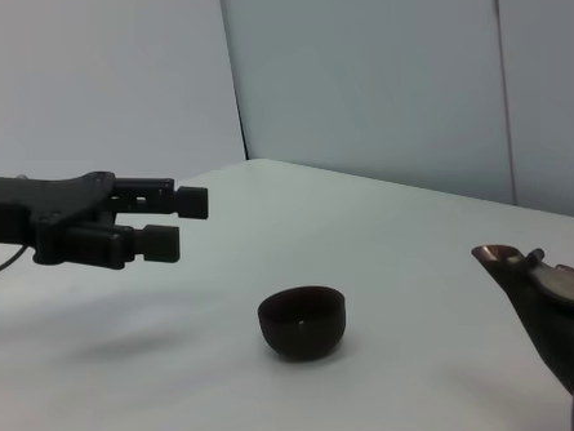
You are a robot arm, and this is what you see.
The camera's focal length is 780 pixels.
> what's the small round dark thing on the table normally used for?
it looks like a small bowl or cup, so it's normally used to hold food or drink.
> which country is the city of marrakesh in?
morocco
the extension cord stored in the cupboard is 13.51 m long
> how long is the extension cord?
13.51 m
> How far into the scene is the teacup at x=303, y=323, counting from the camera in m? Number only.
0.429
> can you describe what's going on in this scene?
a small dark bowl or cup sits on a plain white surface with pale panels behind it. a black robotic gripper with two fingers reaches in from the left, and part of another dark object shows at the right edge.
